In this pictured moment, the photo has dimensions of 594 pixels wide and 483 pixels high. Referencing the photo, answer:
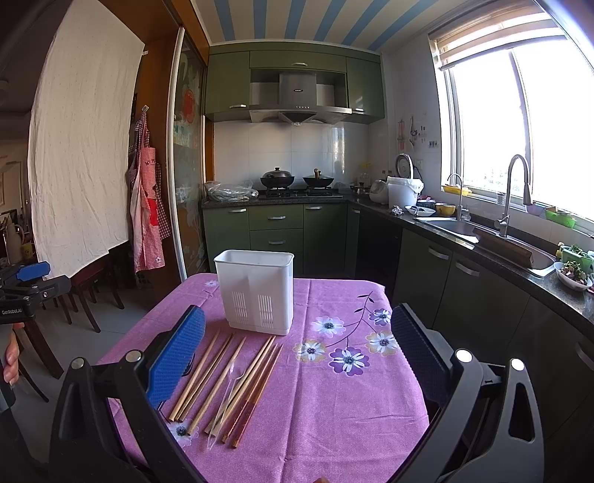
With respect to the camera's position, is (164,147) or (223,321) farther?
(164,147)

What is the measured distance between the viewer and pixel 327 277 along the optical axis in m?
2.204

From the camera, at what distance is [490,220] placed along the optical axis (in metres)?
0.989

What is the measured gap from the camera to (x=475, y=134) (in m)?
1.097

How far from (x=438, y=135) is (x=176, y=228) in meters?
1.989

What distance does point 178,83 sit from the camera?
1120 millimetres

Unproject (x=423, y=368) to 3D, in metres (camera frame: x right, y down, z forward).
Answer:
(0.051, 0.049, 0.071)

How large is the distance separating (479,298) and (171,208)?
162.1cm

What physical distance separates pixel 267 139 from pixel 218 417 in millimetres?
2422

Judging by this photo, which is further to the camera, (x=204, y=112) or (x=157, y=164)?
(x=204, y=112)

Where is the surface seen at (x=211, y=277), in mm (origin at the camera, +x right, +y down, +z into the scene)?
(-270, 103, 695)

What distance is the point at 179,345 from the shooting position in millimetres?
82

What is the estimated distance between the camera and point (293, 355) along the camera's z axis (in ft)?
1.249

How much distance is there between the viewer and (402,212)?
1.258 metres

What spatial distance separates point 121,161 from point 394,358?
5.255 feet

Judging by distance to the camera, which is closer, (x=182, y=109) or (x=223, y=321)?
(x=223, y=321)

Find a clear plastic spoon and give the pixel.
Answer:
[228, 394]

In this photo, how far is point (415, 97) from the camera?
1.486 m
